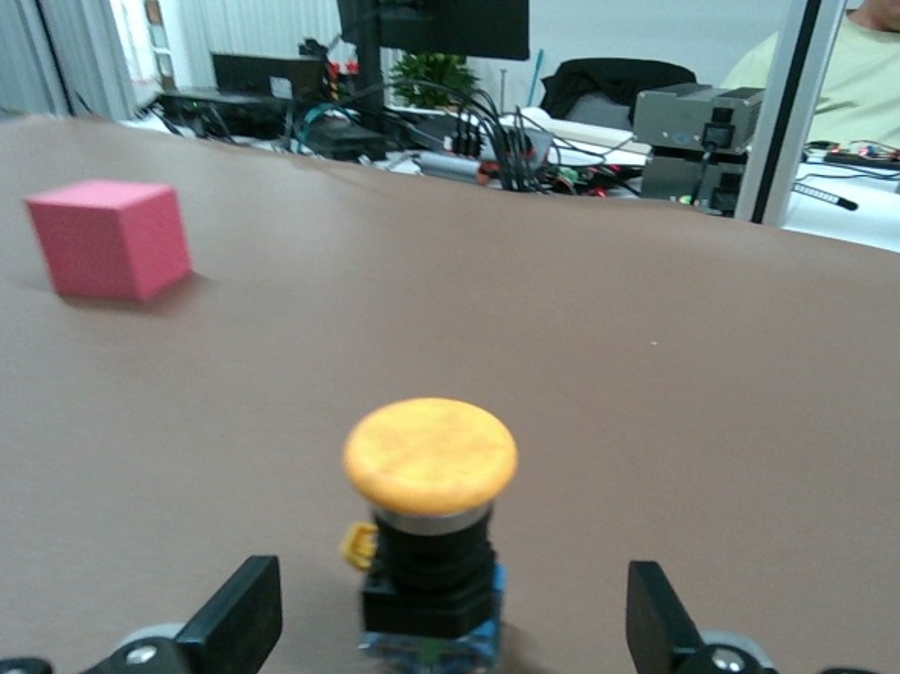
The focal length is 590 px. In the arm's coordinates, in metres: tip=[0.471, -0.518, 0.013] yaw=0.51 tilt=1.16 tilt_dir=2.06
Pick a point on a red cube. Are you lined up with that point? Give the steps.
Red cube: at (113, 239)
Where the gripper would land, going straight down: (455, 594)
Gap right in the picture ~ -0.215 m
Gap up in the picture ~ 0.229 m
Picture right, in the arm's axes = (cos(yaw), sin(yaw)) = (cos(0.51), sin(0.51)) = (0.873, 0.488)
Picture up, in the arm's axes = (-sin(yaw), cos(yaw)) = (-0.488, 0.873)
Move = gap right * picture right + gap up * picture up = -0.215 * (0.873, 0.488) + 0.229 * (-0.488, 0.873) = (-0.299, 0.095) m
Target = tip + move = (0.471, -0.518) + (-0.299, 0.095) = (0.172, -0.423) m
Length of the move = sqrt((-0.299)**2 + 0.095**2) = 0.314 m
Lined up (within 0.02 m)? 0.314 >= 0.02, so no
